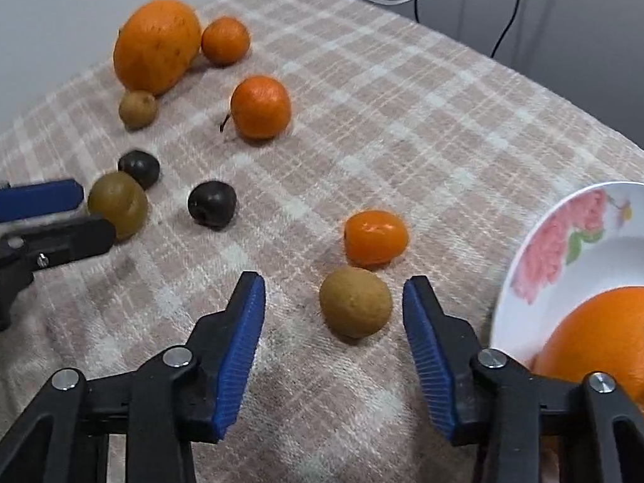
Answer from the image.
Would the smaller tan fruit located at (356, 304) need a longer hook than the large orange located at (158, 43) to pull it in to the camera? -> no
If you walked around to the far side and faced the camera, would the smaller tan fruit located at (356, 304) be on your right or left relative to the large orange located at (158, 43)? -> left
Subtracting the camera distance of the large orange located at (158, 43) from that of the smaller tan fruit located at (356, 304), is the result positive or negative? -> negative
Which of the smaller tan fruit located at (356, 304) or the large orange located at (158, 43) would leave more free room in a box after being packed? -> the smaller tan fruit
To keep a napkin apart from the large orange located at (158, 43), which side of the photo, right or left, should it be placed on? -> right
If a claw at its widest opening fit the large orange located at (158, 43) with no room to spare, could it pick up the smaller tan fruit located at (356, 304)? -> yes
